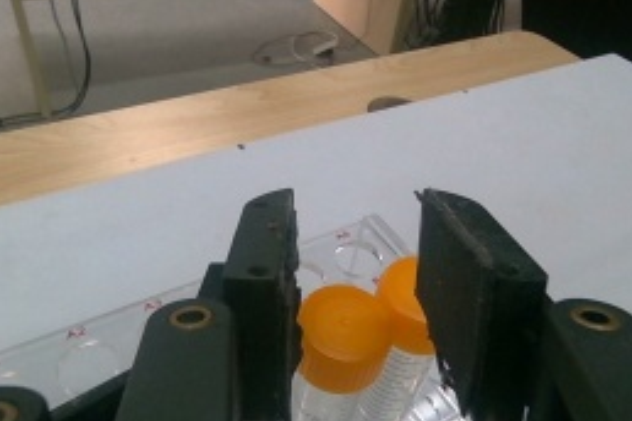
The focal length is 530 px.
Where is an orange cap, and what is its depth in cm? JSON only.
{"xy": [341, 319], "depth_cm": 9.8}
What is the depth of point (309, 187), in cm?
32.5
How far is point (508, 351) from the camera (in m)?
0.077
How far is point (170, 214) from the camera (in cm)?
29.7
